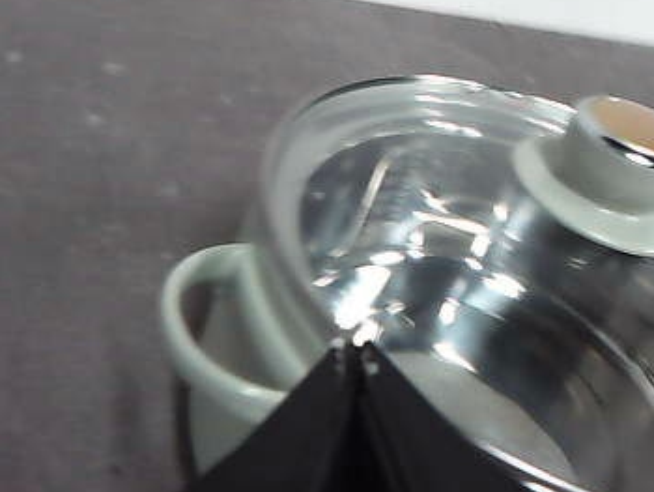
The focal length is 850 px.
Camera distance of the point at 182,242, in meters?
About 0.471 meters.
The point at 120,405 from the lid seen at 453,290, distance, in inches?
Just about 6.4 inches.
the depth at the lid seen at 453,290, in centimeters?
I'd say 41.7 centimeters.
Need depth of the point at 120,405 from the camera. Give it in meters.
Somewhere near 0.379 meters.
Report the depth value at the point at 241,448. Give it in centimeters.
Around 9.7 centimeters.
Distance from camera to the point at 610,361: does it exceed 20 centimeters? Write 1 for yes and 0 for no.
1
